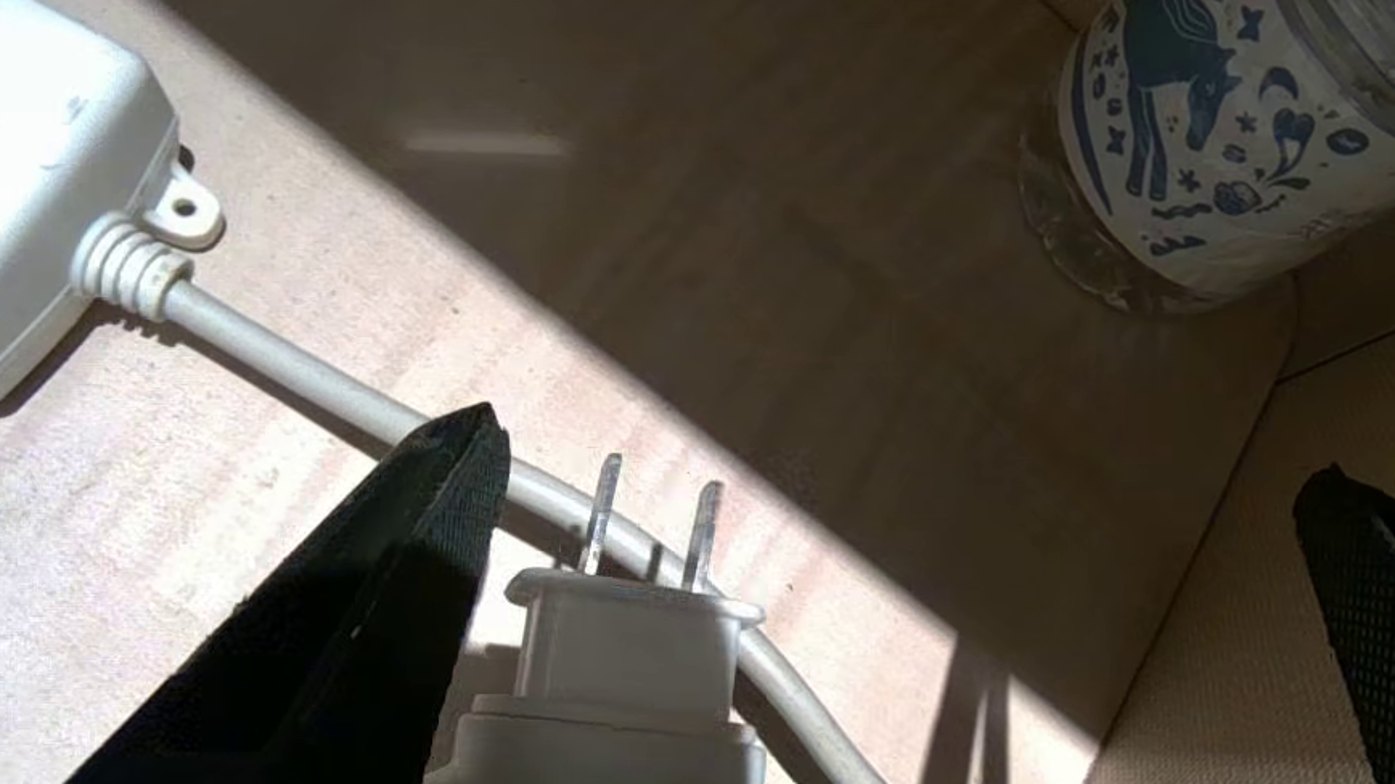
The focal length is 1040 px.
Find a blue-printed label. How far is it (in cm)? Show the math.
Pixel: (1228, 156)
Endpoints: (1111, 5), (1330, 240)
Size in pixels = √((1330 − 1111)² + (240 − 5)²) = 321 px
Physical size ≈ 6.6 cm
Depth = focal length × physical size / size in pixels = 1040 × 6.6 / 321 = 21.4 cm
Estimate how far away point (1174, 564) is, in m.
0.243
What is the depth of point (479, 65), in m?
0.207
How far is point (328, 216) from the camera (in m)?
0.189
